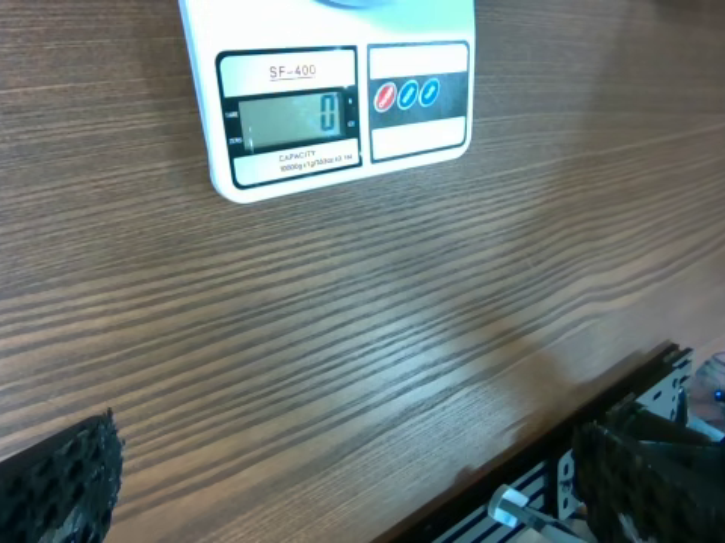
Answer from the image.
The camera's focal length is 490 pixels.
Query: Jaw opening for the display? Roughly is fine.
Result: Approx. 2 centimeters.
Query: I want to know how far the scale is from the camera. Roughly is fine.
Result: Approx. 22 centimeters.
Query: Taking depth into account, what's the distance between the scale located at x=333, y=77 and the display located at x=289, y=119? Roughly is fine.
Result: Approx. 3 centimeters.
